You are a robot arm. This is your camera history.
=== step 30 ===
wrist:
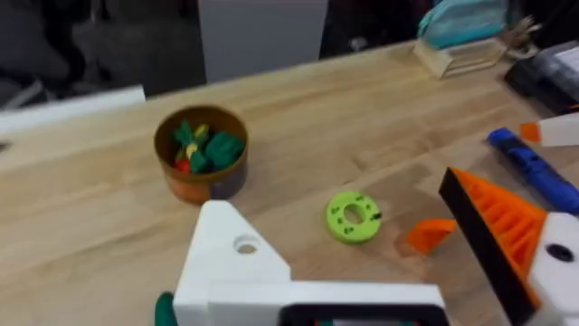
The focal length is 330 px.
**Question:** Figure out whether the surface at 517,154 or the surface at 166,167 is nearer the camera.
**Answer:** the surface at 166,167

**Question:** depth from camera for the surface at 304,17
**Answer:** 165.2cm

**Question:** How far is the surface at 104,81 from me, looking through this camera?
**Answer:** 203.6cm

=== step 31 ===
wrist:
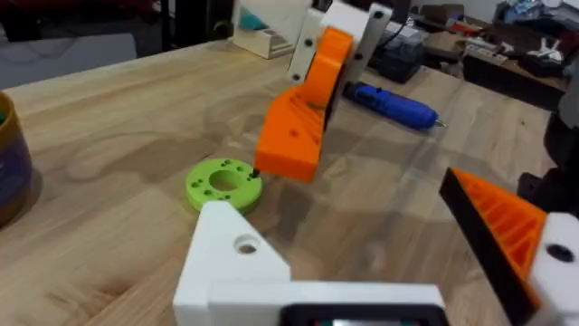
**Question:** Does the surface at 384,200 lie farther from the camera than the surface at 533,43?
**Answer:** nope

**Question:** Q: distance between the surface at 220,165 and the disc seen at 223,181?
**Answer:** 2.1cm

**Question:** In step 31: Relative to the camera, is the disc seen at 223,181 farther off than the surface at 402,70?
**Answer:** nope

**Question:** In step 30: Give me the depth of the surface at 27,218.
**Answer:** 50.0cm

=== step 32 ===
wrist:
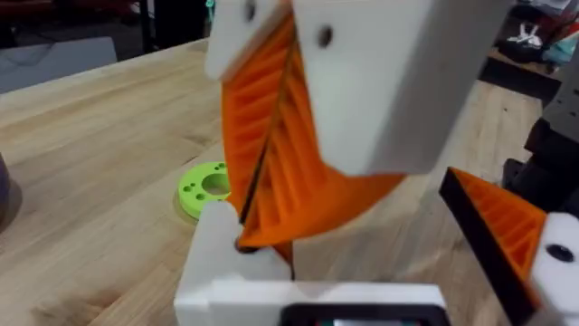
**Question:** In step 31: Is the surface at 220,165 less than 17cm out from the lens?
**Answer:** nope

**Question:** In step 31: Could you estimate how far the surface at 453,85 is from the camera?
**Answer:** 84.3cm

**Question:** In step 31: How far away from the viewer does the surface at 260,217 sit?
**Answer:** 37.7cm

